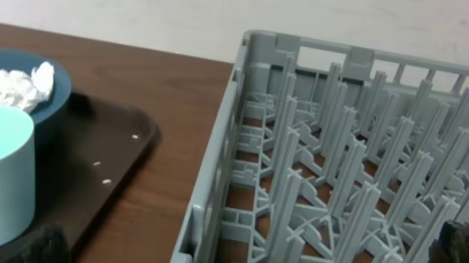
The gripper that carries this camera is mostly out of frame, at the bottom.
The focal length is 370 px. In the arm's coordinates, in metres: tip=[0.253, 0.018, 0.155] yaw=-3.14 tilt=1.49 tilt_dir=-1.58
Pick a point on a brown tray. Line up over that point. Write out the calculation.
Brown tray: pixel (129, 138)
Spot straight below the gripper: below the picture
Offset right in the picture ≈ -0.109 m
Offset up in the picture ≈ 0.271 m
Picture right, in the arm's axes = (cos(yaw), sin(yaw)) = (cos(-3.14), sin(-3.14)) = (-1.000, -0.002)
Picture up, in the arm's axes = (-sin(yaw), cos(yaw)) = (0.002, -1.000)
Move = offset right × picture right + offset up × picture up = -0.109 × (-1.000, -0.002) + 0.271 × (0.002, -1.000) = (0.110, -0.271) m
Goal = tip + move = (0.253, 0.018) + (0.110, -0.271) = (0.363, -0.253) m
Distance to move = √(0.110² + (-0.271)²) = 0.292 m
Lined up before the move (within 0.02 m)? 0.292 ≥ 0.02, so no
